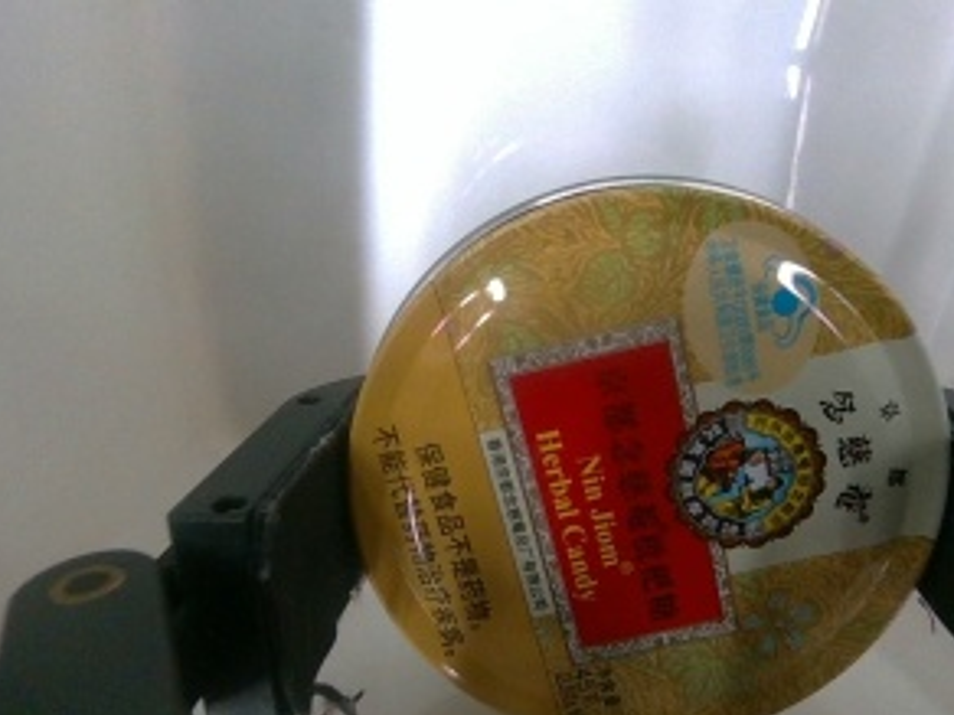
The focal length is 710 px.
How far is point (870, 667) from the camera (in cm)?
20.1
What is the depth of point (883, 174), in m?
0.14
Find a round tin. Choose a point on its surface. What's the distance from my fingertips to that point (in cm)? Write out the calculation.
Where the fingertips would meet: pixel (616, 432), depth ≈ 11.2 cm
Round tin: pixel (651, 432), depth ≈ 7.8 cm
Forward = object depth - fingertip depth = 7.8 - 11.2 = -3.4 cm
Right of the fingertips ≈ 0.1 cm
Down from the fingertips ≈ -0.2 cm
Distance = sqrt(forward^2 + right^2 + down^2) = sqrt((-3.4)^2 + 0.1^2 + (-0.2)^2) = 3.4 cm
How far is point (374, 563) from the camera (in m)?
0.08
